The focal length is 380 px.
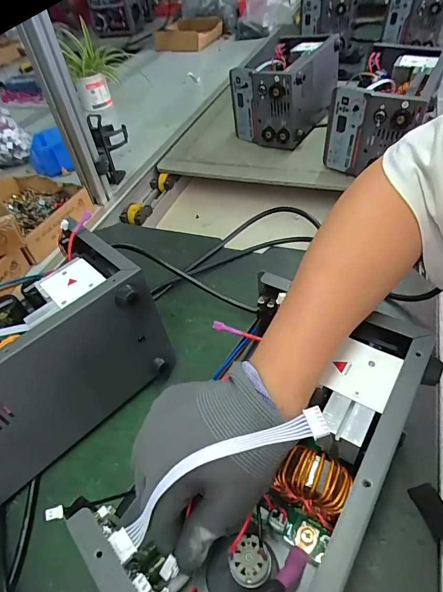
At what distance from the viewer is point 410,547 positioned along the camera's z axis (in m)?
0.336

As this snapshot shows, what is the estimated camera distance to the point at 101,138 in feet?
2.468

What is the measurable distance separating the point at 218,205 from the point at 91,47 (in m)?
0.644

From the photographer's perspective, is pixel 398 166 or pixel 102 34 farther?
pixel 102 34

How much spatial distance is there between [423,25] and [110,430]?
4.750 feet

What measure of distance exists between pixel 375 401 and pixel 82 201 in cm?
64.4

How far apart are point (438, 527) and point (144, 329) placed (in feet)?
1.096

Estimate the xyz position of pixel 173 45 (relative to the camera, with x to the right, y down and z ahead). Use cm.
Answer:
(-21.9, -114.1, 173.8)

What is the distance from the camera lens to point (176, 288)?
1.905ft

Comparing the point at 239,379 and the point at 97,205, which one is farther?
the point at 97,205

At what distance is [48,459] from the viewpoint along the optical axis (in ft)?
1.345

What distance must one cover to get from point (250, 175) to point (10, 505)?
70.5 centimetres

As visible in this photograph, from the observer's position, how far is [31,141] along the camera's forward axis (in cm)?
92.9

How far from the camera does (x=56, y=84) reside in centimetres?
62.4

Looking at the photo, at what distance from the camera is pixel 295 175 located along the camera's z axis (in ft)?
2.647

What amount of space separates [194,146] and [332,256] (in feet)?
2.541

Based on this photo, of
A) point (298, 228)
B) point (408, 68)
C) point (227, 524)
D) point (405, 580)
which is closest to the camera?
point (227, 524)

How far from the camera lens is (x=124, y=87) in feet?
3.786

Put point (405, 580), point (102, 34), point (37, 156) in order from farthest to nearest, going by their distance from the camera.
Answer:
point (102, 34)
point (37, 156)
point (405, 580)

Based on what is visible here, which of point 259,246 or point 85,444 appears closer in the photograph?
point 85,444

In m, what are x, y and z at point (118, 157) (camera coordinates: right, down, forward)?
(-0.256, -0.344, 0.947)

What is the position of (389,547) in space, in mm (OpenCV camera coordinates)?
(149, 221, 336)

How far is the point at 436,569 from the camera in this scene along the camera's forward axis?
1.067 feet
